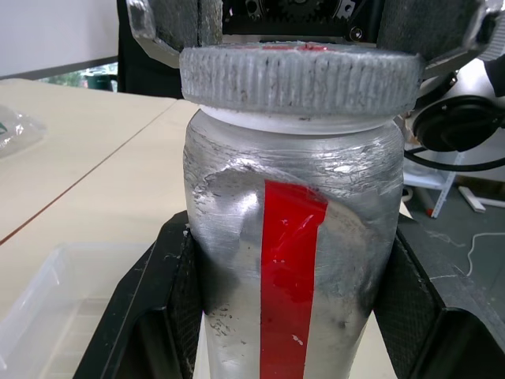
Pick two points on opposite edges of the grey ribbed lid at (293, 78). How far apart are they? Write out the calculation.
Physical span ≈ 4.6 cm
Edge pixels: (181, 78), (420, 78)
Span in the image = 420 - 181 = 239 px
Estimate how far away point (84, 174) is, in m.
0.345
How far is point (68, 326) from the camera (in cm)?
18.2
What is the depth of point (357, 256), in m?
0.064
